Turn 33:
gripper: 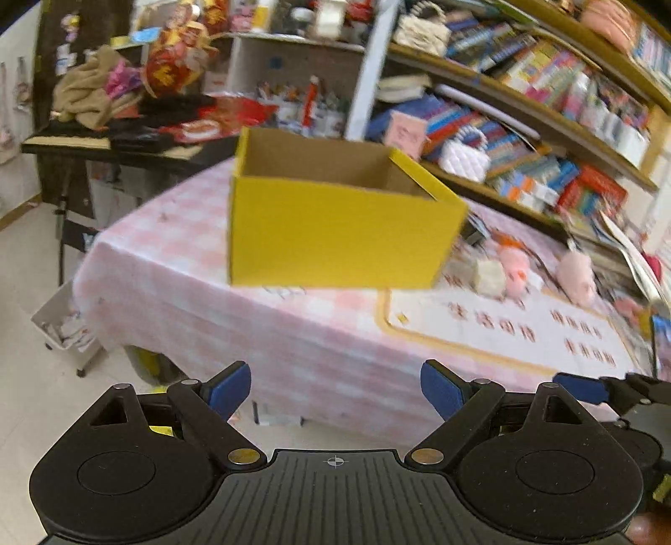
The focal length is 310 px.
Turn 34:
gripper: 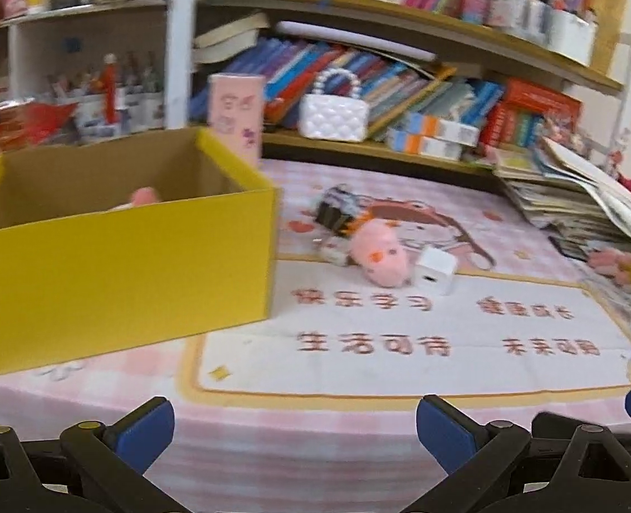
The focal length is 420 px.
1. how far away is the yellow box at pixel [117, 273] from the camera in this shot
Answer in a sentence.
The yellow box at pixel [117, 273] sits about 0.259 meters away.
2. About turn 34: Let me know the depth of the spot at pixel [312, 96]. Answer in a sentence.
It's about 0.735 meters away.
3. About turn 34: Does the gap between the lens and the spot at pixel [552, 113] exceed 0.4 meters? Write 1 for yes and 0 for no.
1
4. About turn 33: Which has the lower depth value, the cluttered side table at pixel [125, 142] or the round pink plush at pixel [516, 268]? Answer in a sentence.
The round pink plush is closest.
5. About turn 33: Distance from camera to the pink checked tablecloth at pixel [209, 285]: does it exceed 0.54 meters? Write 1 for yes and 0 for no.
0
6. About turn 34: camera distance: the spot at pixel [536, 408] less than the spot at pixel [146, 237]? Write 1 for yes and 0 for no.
0
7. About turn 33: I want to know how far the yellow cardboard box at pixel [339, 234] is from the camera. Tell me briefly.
0.293 meters from the camera.
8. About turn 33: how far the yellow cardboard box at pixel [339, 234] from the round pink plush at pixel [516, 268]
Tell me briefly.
About 0.271 meters.
